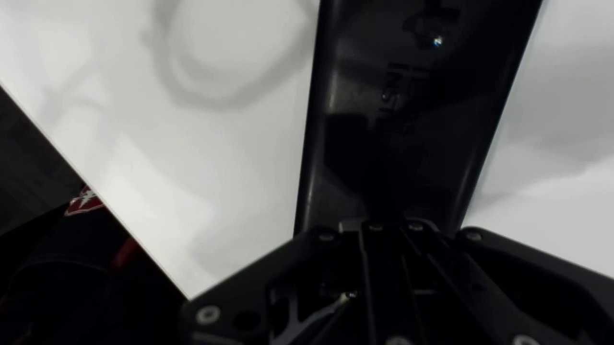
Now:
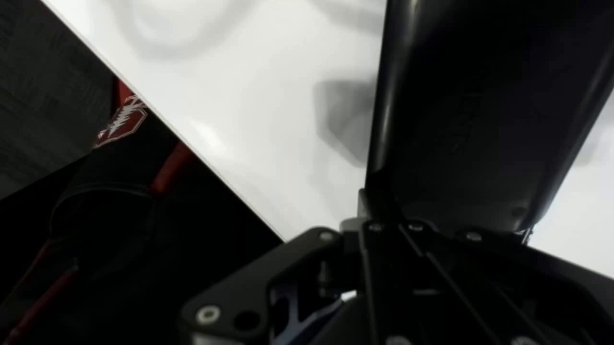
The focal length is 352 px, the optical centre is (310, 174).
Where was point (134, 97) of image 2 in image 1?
hidden
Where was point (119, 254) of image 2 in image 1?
[72, 325]
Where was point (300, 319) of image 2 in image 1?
on the gripper
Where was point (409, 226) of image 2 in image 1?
on the gripper
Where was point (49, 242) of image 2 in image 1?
[6, 301]
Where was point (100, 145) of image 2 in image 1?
[71, 213]
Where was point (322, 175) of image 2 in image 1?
hidden
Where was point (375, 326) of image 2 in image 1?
on the gripper
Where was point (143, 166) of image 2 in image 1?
[106, 242]
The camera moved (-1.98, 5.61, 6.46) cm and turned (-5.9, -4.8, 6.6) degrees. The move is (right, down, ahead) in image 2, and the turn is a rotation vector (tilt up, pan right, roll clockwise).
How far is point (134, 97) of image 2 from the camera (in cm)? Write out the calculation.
Match in image 1: hidden, so can't triangulate
Depth ≈ 36.6 cm
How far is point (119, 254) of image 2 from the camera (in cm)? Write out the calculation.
Match in image 1: (72, 325)
Lens distortion: small
Corrected for the turn = (72, 325) rotated by (5.9, 4.8, -6.6) degrees = (136, 300)
Disparity in y = 300 − 254 = 46 px
Pixels from centre = 300 − 174 = 126 px
Depth = (focal length × move down − pixels from centre × move ahead) ÷ disparity = (352 × 5.61 − 126 × 6.46) ÷ 46 = (1974.72 − 813.96) ÷ 46 = 1160.76 ÷ 46 = 25.2 cm
